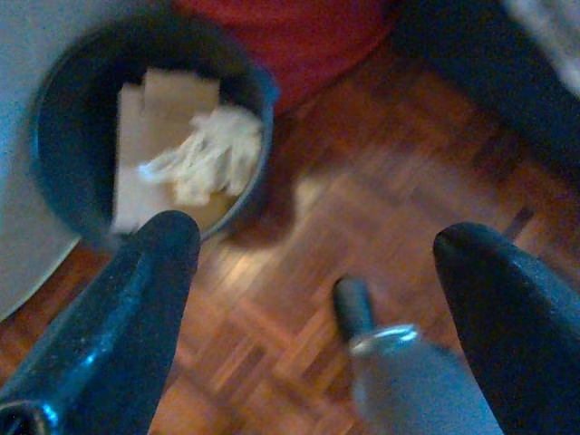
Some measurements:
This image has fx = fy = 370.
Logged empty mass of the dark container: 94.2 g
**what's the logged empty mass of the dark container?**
Its logged empty mass is 94.2 g.

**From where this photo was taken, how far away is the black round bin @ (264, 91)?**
16.6 inches

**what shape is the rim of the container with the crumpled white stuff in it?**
The rim is round.

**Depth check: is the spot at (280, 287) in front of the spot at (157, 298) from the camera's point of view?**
nope

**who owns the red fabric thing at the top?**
Can't tell from the photo

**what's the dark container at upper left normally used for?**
Holding trash

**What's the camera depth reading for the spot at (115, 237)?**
18.1 inches

